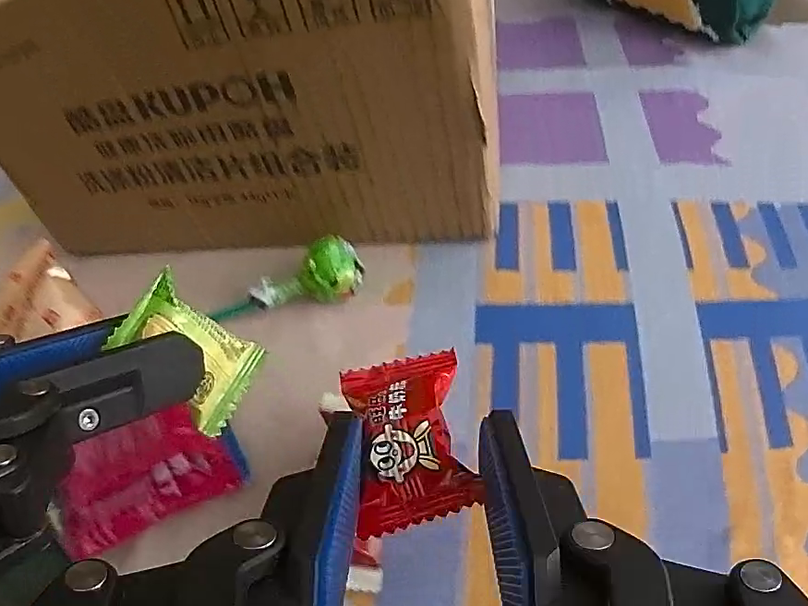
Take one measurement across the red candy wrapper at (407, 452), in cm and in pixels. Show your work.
Physical span ≈ 3.6 cm
Opposite edges: (389, 363), (422, 521)
Span in the image = √((422 - 389)² + (521 - 363)²) = 161 px
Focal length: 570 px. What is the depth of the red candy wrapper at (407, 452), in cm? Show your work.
Distance = focal length × physical span / span in the image = 570 × 3.6 / 161 = 12.7 cm
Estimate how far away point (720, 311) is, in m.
0.199
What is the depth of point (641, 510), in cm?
16.1
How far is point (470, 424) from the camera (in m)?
0.190
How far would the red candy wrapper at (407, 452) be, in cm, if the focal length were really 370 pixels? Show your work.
Distance = focal length × physical span / span in the image = 370 × 3.6 / 161 = 8.3 cm
